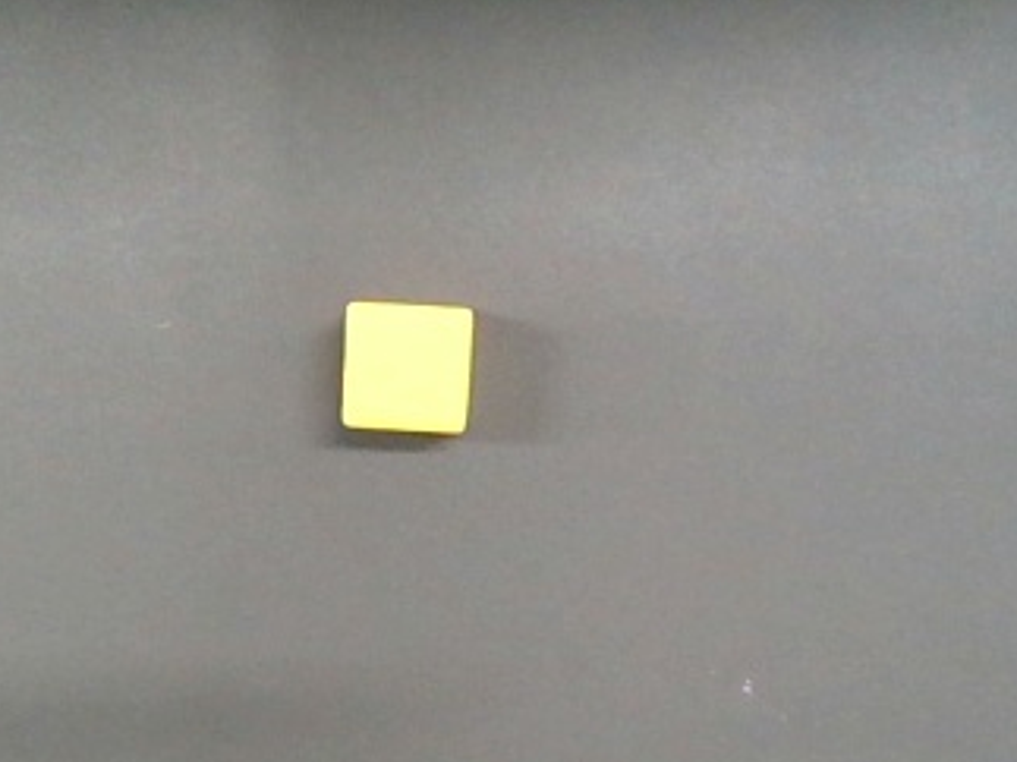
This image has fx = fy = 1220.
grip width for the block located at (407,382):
5.1cm
